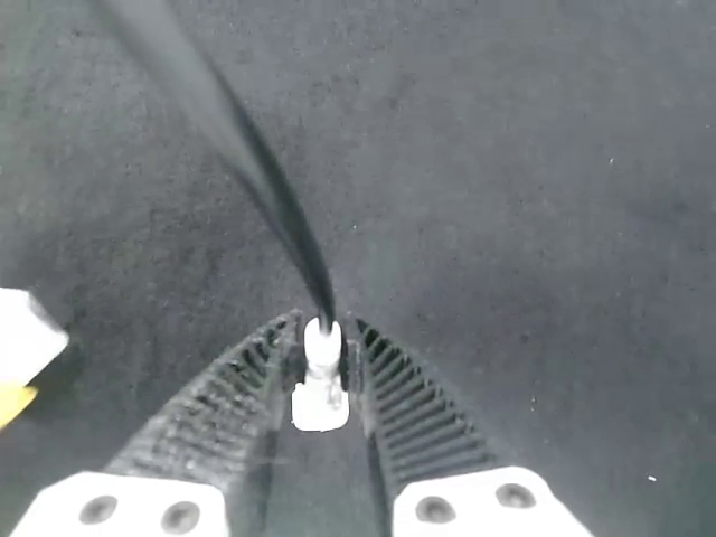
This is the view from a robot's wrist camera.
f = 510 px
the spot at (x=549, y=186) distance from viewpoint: 21.2 cm
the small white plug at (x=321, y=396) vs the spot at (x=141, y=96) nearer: the small white plug at (x=321, y=396)
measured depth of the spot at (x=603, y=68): 21.9 cm
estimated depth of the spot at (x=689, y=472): 19.4 cm
